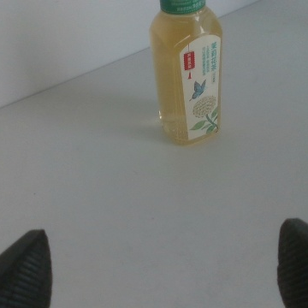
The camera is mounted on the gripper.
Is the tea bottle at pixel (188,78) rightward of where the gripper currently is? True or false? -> true
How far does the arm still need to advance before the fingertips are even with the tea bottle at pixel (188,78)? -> 25.7 centimetres
